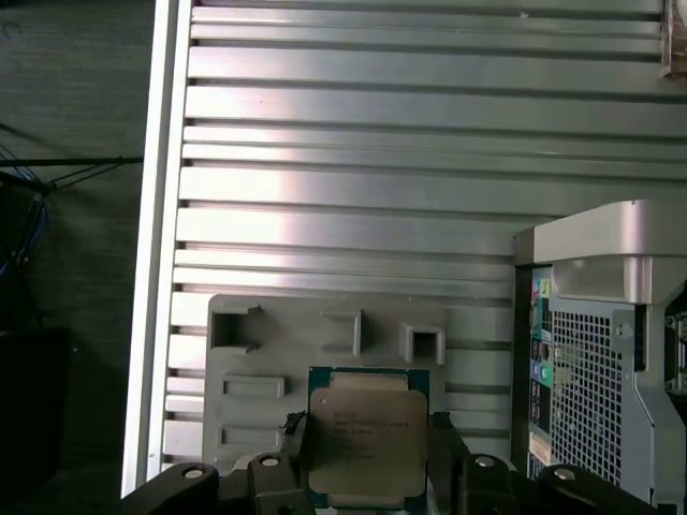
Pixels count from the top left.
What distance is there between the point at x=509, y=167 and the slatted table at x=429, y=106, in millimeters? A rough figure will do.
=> Taking depth into account, the point at x=509, y=167 and the slatted table at x=429, y=106 are 94 mm apart.
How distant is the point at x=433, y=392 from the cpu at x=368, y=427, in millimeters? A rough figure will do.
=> The segment joining the cpu at x=368, y=427 and the point at x=433, y=392 has a length of 249 mm.
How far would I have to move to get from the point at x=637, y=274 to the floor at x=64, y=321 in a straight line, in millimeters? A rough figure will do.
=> The point at x=637, y=274 and the floor at x=64, y=321 sit about 1426 mm from each other.
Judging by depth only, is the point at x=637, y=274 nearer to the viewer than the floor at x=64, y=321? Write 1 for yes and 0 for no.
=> 1
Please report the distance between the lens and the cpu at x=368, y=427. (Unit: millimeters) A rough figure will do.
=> In camera coordinates, the cpu at x=368, y=427 has a depth of 153 mm.
